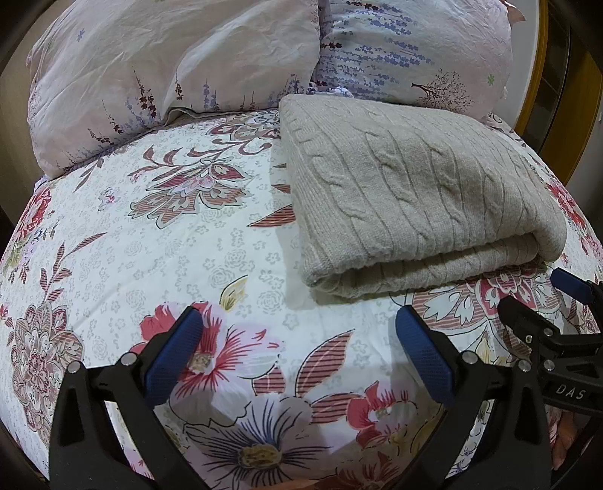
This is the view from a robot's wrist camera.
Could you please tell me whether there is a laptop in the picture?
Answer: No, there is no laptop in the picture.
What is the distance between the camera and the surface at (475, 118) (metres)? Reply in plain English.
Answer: 0.300 m or so.
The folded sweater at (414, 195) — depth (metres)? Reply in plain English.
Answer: Its depth is about 0.110 m.
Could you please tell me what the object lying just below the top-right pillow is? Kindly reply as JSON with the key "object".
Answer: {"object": "folded beige cable-knit item"}
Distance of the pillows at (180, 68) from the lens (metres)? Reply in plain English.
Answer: Looks like 0.195 m.
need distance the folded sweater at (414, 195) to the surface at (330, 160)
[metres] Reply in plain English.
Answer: Roughly 0.048 m in a straight line.
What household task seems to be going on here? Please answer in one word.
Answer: Folding
